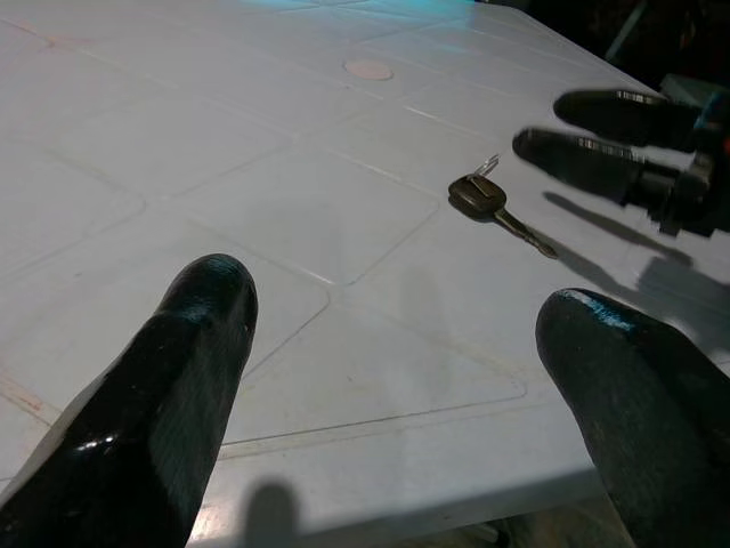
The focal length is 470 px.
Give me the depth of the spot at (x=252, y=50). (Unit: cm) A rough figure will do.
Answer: 42 cm
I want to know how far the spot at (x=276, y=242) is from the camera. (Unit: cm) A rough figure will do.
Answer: 23 cm
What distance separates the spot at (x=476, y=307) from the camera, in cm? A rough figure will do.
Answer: 23 cm
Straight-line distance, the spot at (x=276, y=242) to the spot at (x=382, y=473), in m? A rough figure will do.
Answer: 0.13 m
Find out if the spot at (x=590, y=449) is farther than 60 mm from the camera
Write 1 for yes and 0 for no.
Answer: 1
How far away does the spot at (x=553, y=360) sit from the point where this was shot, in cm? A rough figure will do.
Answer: 10 cm
